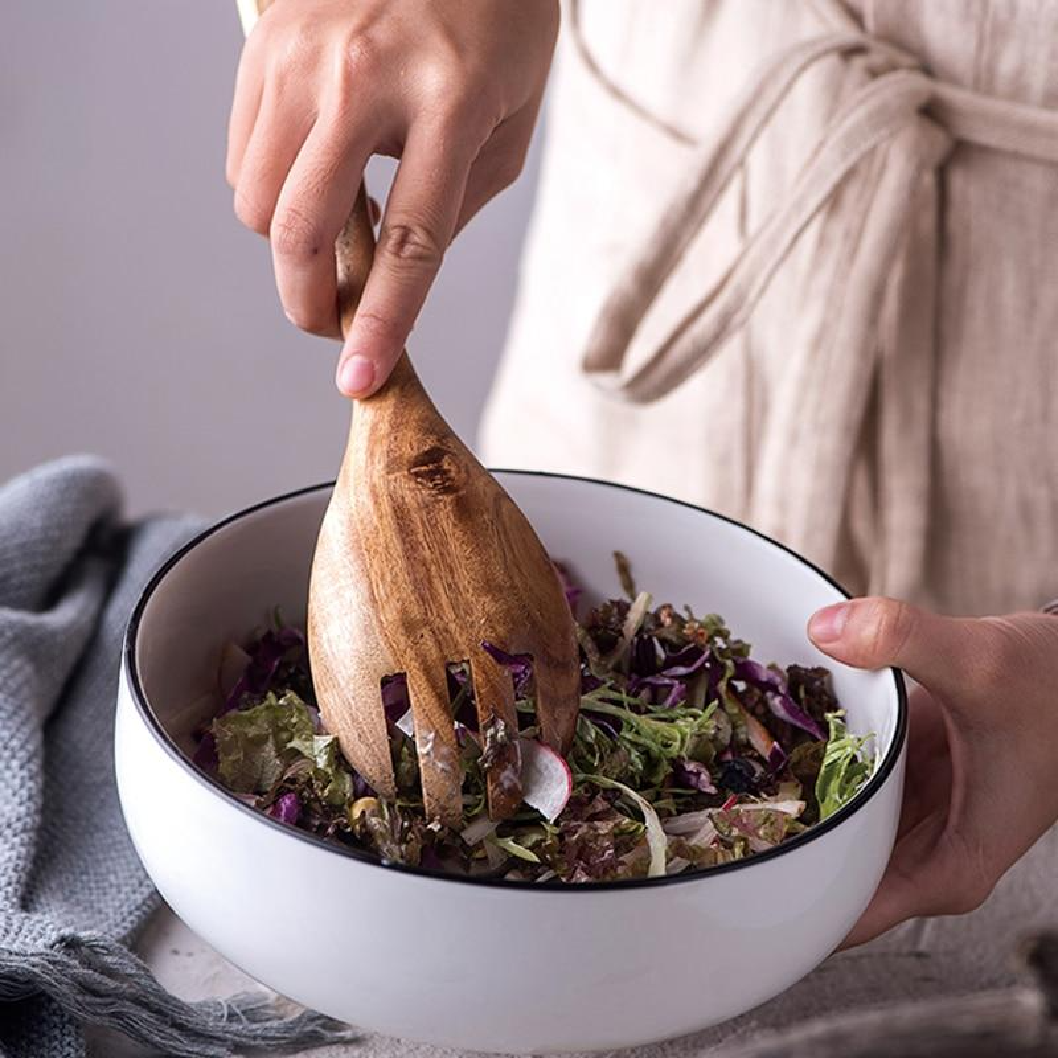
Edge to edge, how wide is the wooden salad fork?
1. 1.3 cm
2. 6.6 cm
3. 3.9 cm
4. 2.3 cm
2
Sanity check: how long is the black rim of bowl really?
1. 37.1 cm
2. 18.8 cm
2
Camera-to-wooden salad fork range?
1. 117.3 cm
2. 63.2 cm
2
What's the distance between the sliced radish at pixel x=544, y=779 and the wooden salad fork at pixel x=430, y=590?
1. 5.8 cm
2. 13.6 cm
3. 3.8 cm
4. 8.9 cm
1
